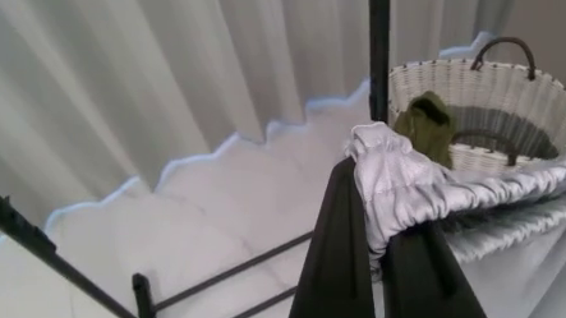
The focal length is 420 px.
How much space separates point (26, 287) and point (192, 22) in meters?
0.936

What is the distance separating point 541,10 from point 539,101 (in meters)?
0.659

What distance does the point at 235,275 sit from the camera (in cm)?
122.0

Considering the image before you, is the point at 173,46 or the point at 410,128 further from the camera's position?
the point at 173,46

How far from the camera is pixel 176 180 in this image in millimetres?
1513

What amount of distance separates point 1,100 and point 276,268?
0.870 m

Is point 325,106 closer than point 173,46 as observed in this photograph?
No

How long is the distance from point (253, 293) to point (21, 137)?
81.1 centimetres

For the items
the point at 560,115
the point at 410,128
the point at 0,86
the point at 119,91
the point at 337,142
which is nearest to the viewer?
the point at 410,128

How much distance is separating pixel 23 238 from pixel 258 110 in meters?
0.877

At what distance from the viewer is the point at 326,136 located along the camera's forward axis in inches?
60.91

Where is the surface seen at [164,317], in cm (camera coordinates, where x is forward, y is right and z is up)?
(117.1, -32.6, -44.3)

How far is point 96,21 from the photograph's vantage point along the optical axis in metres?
1.178

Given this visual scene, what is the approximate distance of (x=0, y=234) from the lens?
144.0 centimetres

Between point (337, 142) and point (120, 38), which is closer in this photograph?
point (120, 38)

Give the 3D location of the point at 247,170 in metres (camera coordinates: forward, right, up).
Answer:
(1.495, -0.119, -0.043)

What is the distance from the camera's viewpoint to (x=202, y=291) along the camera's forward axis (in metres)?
1.202

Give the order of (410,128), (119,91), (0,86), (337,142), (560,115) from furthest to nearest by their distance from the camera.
(337,142), (119,91), (0,86), (560,115), (410,128)

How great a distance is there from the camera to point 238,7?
1258 millimetres

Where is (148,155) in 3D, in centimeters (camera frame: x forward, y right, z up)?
(145.6, -44.4, 1.0)

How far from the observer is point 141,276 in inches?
48.99

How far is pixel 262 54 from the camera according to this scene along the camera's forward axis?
139.6 cm

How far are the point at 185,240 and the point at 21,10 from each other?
2.421 ft
